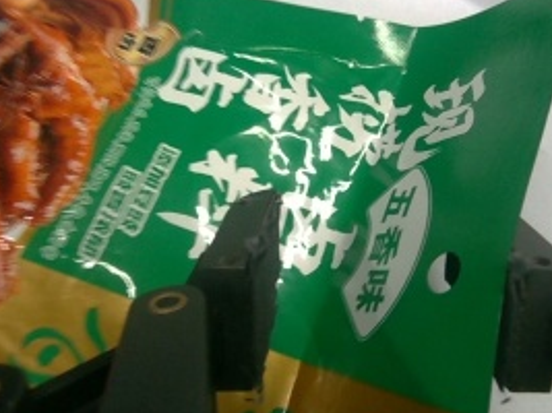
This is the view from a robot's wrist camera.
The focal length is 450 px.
can see the packet	yes
distance camera to pixel 137,290	12 cm
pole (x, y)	not in view
